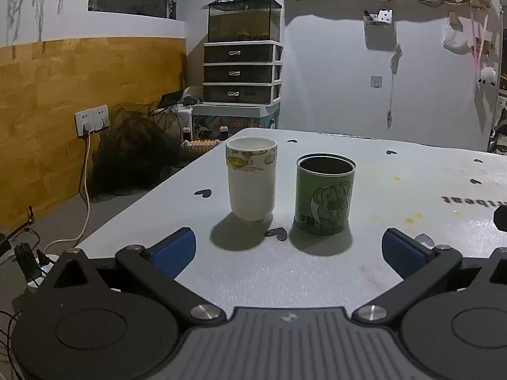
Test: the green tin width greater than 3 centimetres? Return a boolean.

True

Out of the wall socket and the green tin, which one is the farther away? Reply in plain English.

The wall socket lies farther out.

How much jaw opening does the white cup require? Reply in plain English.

Somewhere near 6.0 centimetres.

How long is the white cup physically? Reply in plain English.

Around 11.0 centimetres, longest side.

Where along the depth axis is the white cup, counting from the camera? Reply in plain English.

Roughly 33.4 centimetres from the viewpoint.

